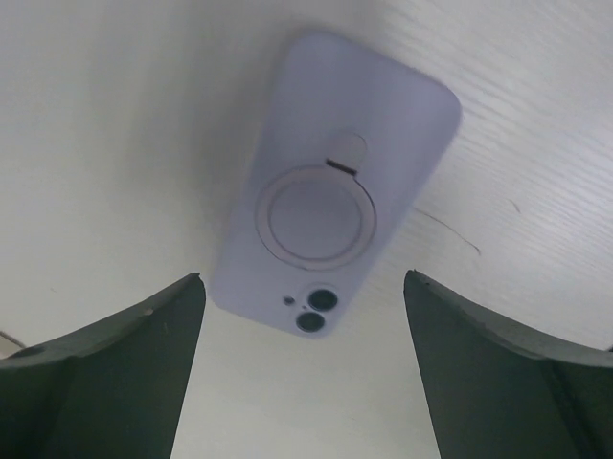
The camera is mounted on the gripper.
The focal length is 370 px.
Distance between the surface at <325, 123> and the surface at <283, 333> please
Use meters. The segment joining the surface at <325, 123> and the surface at <283, 333> has a length of 0.135 m.
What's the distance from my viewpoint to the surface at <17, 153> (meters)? The surface at <17, 153> has a depth from the camera of 0.188 m.
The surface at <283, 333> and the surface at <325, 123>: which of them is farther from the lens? Between the surface at <283, 333> and the surface at <325, 123>, the one lying at greater depth is the surface at <283, 333>.
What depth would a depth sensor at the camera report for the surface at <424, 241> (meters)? From the viewpoint of this photo, the surface at <424, 241> is 0.190 m away.
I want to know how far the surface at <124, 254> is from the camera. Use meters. The photo places the surface at <124, 254> at a depth of 0.212 m.
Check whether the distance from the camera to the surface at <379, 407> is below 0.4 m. Yes
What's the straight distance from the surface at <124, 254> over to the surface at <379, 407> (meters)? The Euclidean distance from the surface at <124, 254> to the surface at <379, 407> measures 0.199 m.
